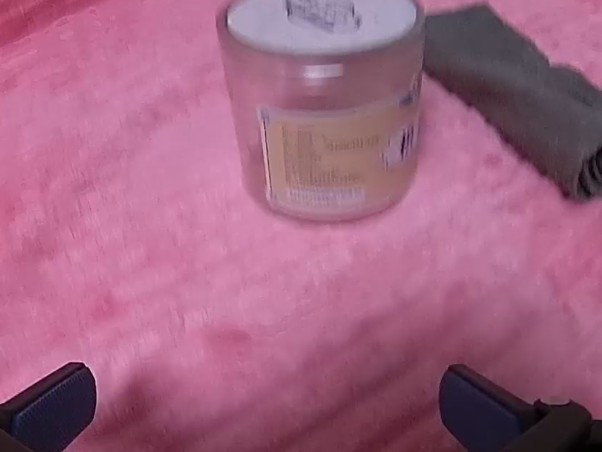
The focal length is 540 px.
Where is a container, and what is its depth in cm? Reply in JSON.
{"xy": [322, 57], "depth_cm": 18.6}
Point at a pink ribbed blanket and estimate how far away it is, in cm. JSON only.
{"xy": [10, 207], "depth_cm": 27.4}
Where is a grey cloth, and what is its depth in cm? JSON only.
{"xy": [590, 142], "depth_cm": 20.4}
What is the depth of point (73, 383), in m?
0.130
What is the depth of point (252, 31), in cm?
20.3
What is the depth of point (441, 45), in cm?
30.4
